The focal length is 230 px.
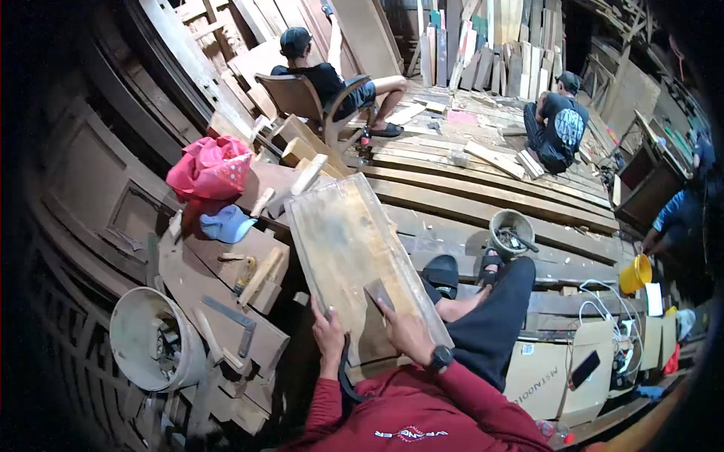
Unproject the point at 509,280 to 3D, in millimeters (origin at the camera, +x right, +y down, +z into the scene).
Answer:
(400, 168, 565)

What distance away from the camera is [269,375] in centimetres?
63.1

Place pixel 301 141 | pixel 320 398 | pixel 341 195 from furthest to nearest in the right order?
pixel 301 141
pixel 341 195
pixel 320 398

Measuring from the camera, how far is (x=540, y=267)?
1188mm

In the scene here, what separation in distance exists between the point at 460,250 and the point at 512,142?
1427 millimetres

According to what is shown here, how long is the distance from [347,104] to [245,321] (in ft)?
4.702

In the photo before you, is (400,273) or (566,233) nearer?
(400,273)

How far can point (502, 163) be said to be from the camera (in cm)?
154.9

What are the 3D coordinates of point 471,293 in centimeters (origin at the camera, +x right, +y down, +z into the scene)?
(37.1, 26.5, 76.4)

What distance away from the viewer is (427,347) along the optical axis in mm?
412

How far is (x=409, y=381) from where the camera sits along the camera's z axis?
16.82 inches

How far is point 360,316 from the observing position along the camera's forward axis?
54.1 cm

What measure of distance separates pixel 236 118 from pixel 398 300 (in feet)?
4.026

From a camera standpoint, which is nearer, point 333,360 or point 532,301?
point 333,360

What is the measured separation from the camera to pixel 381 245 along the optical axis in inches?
24.77

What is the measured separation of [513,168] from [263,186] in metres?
1.699

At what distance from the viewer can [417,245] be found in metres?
1.422

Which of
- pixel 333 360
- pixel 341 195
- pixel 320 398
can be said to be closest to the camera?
pixel 320 398

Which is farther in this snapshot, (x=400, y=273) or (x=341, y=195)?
(x=341, y=195)

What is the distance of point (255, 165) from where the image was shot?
0.942 metres

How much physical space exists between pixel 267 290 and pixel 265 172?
1.676 ft

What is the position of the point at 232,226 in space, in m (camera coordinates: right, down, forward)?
(-0.486, 0.015, 0.715)

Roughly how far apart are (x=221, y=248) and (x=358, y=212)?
498 mm
